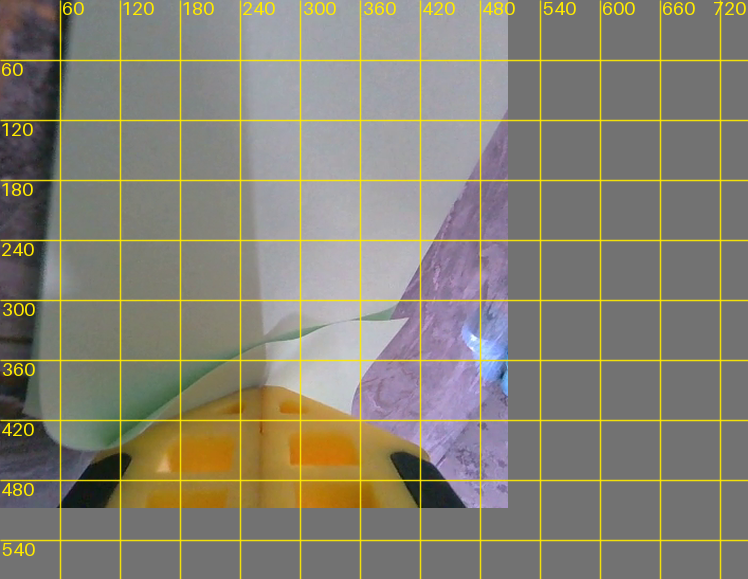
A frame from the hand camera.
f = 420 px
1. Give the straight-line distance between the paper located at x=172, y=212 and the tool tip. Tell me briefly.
Distance is 5.9 cm.
